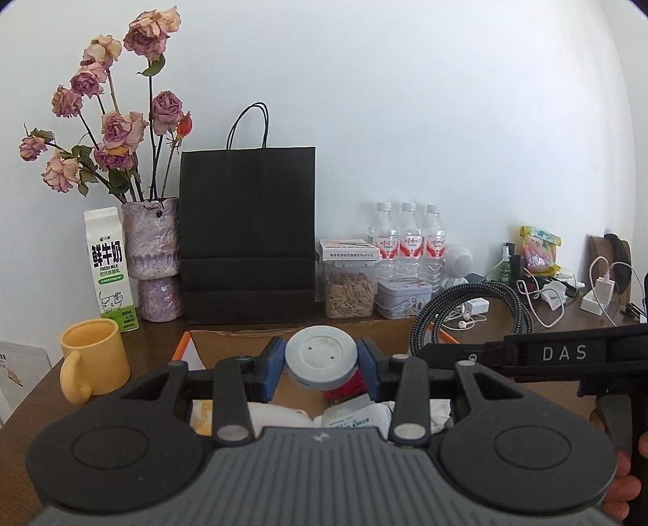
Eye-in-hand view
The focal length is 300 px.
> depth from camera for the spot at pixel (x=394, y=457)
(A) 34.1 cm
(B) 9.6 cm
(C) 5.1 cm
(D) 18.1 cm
(C)
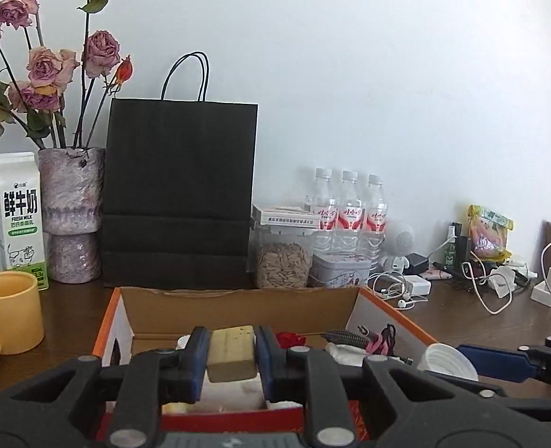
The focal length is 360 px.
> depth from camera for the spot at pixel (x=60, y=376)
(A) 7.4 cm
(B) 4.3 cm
(A)
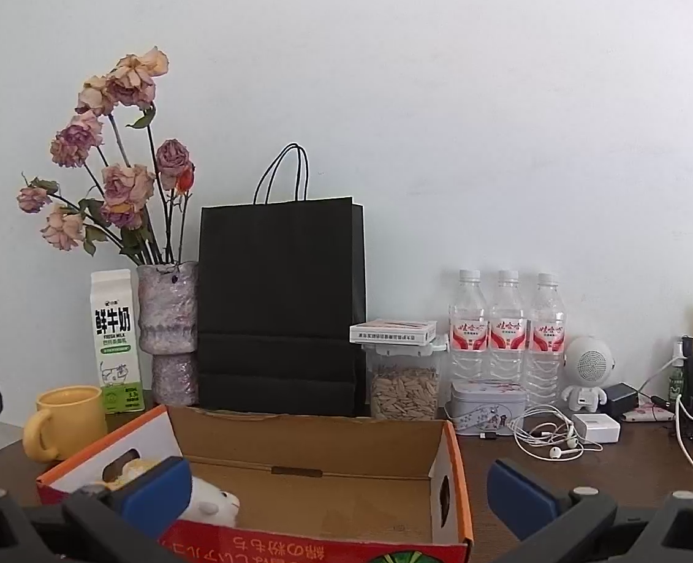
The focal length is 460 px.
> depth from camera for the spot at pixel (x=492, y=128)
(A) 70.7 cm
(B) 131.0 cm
(A)
